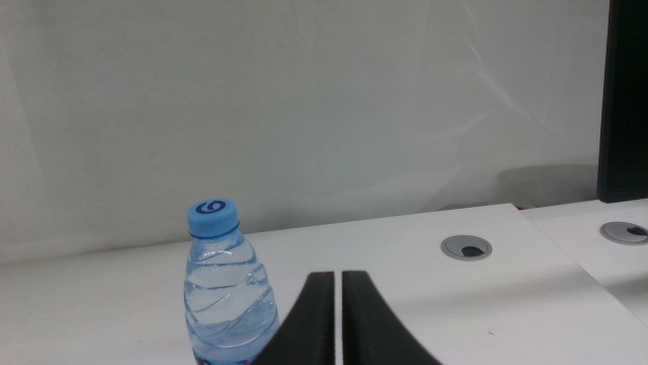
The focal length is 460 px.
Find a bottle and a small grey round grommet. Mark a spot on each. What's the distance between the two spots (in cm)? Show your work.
Bottle: pixel (230, 307), depth ≈ 28.8 cm
Small grey round grommet: pixel (467, 247), depth ≈ 53.3 cm
Difference in the image plane ≈ 22.9 cm
Depth difference = 53.3 - 28.8 = 24.5 cm
Distance = sqrt(difference in the image plane^2 + depth difference^2) = sqrt(22.9^2 + 24.5^2) = 33.5 cm
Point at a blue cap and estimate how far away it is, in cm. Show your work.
Location: (213, 217)
Edges: (188, 223), (236, 213)
Apparent size = sqrt((236 - 188)^2 + (223 - 213)^2) = 49 px
True size ≈ 2.9 cm
Distance = focal length * true size / apparent size = 460 * 2.9 / 49 = 27.2 cm
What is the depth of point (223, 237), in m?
0.282
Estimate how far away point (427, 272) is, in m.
0.493
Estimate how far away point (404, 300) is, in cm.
44.9
